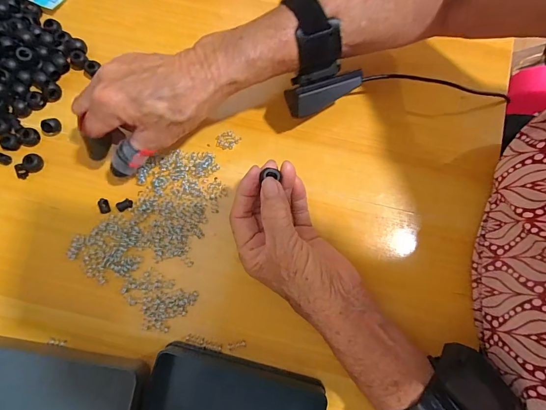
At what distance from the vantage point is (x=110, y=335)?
0.313 m

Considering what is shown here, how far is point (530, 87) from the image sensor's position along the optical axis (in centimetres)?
38.5

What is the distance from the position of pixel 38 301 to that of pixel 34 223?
75 mm

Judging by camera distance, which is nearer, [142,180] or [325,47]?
[325,47]

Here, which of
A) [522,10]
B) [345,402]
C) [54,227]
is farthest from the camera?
[54,227]

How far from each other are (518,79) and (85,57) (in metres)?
0.488

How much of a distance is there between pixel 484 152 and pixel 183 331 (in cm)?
34.6

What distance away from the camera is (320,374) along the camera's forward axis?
303 millimetres

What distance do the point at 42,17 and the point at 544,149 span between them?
0.507 m

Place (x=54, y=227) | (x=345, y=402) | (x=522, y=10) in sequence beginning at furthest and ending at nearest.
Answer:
(x=54, y=227) > (x=345, y=402) > (x=522, y=10)

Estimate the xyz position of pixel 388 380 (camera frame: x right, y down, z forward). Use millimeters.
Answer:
(83, 127, 244)

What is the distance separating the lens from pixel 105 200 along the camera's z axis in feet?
1.099

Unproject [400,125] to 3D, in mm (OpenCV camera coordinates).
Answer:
(133, -83, 352)

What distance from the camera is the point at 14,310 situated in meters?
0.320

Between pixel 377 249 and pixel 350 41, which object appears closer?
pixel 350 41

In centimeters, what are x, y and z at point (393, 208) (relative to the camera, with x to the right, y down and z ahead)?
(11.9, 0.4, 33.3)

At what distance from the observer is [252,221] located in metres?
0.290

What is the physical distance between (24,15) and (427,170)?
459 mm

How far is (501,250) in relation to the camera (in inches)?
11.50

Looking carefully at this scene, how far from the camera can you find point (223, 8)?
1.252 ft

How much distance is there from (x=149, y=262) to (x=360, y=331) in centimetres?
20.2

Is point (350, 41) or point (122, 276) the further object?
point (122, 276)

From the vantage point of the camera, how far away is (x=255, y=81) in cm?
27.1
